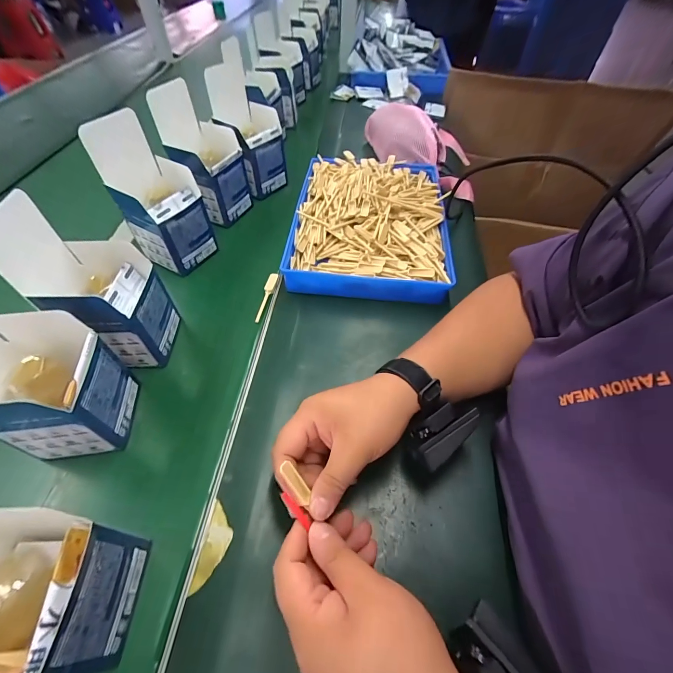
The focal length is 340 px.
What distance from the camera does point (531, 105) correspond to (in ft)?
2.781

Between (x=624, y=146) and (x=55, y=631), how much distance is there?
1.392m

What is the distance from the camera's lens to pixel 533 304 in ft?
1.074

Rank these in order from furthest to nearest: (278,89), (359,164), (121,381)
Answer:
(278,89)
(359,164)
(121,381)

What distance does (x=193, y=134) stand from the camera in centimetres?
52.7

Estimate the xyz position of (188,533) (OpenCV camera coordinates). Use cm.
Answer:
(-18.4, 24.5, 41.8)

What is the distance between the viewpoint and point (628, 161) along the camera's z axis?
97.8cm

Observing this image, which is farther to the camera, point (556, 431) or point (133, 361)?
point (133, 361)

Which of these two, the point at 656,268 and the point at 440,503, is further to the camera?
the point at 440,503

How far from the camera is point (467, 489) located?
31.6 centimetres

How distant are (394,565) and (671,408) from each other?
0.744 ft

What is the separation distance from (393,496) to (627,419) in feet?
0.649

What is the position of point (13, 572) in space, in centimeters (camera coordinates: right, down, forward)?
(-20.4, 14.9, 21.3)

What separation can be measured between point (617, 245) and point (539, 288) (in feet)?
0.265

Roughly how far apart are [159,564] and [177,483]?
86mm

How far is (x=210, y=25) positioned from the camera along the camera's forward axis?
168.4 centimetres

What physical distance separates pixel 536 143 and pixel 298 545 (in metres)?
1.100

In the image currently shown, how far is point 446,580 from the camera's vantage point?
0.898 ft

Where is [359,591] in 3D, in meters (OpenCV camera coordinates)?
(0.015, 0.163, 0.215)

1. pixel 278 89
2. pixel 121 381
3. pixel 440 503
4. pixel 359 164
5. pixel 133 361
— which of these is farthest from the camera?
pixel 278 89

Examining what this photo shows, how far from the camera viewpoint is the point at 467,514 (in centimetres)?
30.5

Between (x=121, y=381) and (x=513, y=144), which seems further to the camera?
(x=513, y=144)

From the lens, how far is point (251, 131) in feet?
1.845
